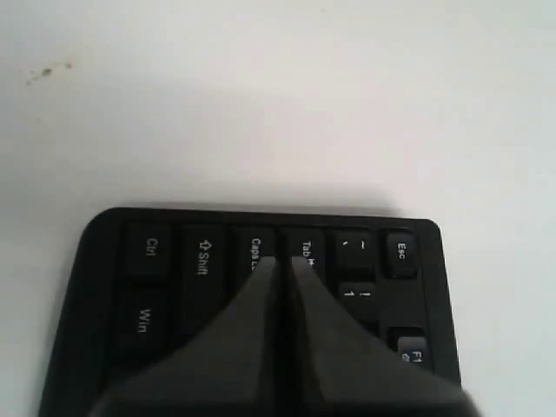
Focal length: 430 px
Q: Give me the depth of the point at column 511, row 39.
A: 9.6 inches
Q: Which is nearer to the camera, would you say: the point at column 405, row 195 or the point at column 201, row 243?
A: the point at column 201, row 243
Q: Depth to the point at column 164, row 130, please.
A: 7.4 inches
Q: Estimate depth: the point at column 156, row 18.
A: 8.1 inches
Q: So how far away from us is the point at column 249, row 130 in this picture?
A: 7.7 inches
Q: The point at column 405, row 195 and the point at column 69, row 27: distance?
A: 6.8 inches
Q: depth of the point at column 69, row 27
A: 7.8 inches
